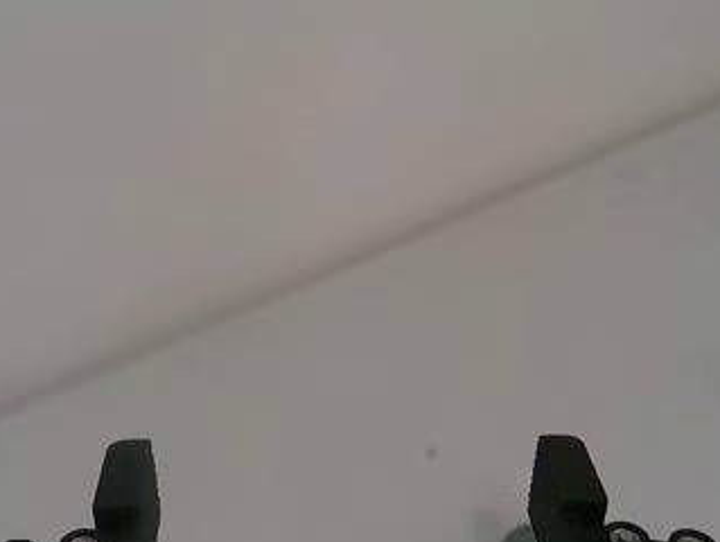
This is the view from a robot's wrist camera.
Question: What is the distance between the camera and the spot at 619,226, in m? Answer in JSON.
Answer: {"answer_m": 0.518}

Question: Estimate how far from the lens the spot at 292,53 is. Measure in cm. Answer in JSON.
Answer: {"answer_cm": 44.4}

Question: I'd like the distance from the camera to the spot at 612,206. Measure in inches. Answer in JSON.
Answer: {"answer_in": 21.3}

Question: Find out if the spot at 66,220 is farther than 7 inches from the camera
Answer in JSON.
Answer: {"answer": true}

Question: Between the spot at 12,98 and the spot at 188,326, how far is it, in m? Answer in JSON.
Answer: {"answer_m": 0.152}

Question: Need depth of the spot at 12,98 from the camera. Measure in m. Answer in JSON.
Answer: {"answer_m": 0.369}

